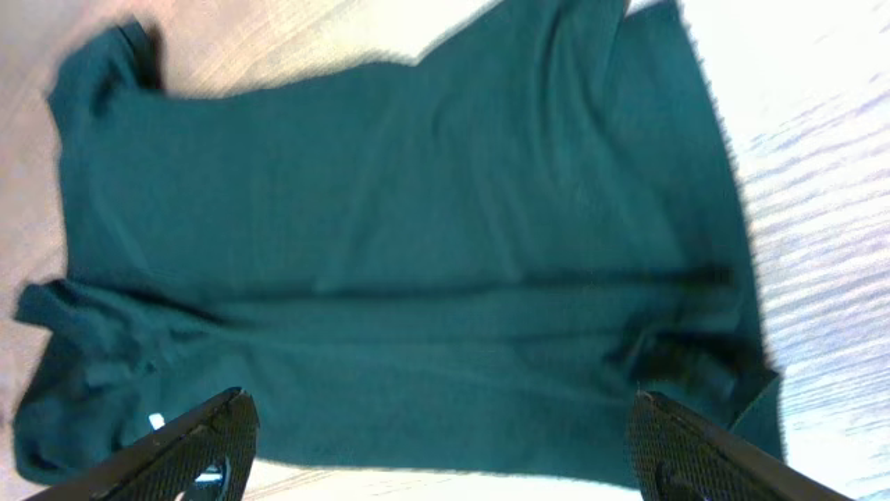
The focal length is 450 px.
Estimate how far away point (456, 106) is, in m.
0.272
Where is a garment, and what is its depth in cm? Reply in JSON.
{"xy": [422, 248], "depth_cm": 29.1}
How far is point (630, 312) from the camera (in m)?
0.248
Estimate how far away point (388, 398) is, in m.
0.313
